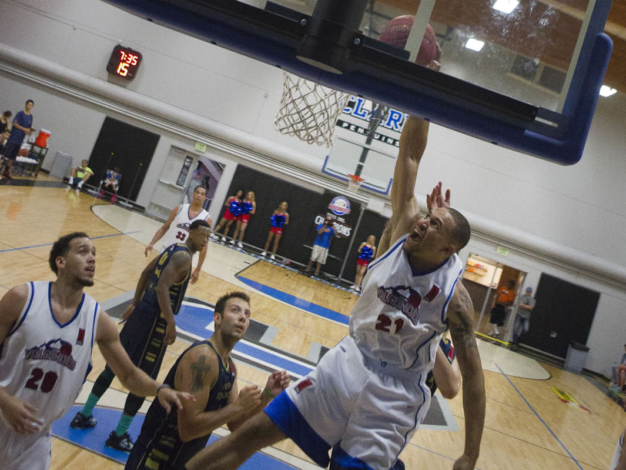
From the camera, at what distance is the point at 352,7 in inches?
86.1

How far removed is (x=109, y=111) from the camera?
18.1m

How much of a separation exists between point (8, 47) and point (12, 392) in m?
19.3

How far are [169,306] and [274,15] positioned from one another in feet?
8.67

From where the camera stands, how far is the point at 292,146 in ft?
56.4

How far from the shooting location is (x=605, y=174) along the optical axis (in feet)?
53.8

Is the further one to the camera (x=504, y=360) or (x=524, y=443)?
(x=504, y=360)

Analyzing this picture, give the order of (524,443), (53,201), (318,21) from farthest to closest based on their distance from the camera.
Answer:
(53,201) > (524,443) > (318,21)

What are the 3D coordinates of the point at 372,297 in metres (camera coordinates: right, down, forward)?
(0.26, 0.27, 2.24)

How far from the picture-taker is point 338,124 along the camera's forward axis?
38.8 feet

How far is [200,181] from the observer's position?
17606mm

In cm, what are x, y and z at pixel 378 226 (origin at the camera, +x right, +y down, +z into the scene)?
(214, -29, 1685)

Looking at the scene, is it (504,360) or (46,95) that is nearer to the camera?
(504,360)

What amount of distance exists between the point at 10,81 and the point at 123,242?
11.0 meters

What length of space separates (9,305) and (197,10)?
62.0 inches

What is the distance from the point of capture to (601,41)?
2.43 m

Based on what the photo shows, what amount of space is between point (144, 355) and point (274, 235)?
1296 centimetres

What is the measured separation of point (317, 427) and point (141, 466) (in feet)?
4.39

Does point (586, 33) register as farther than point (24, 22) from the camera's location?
No

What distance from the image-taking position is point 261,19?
2277mm

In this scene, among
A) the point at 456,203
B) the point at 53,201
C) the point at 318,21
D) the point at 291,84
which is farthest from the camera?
the point at 456,203

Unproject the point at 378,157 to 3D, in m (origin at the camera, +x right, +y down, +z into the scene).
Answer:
(1.73, -2.03, 13.58)

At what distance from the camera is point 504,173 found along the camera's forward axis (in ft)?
54.8
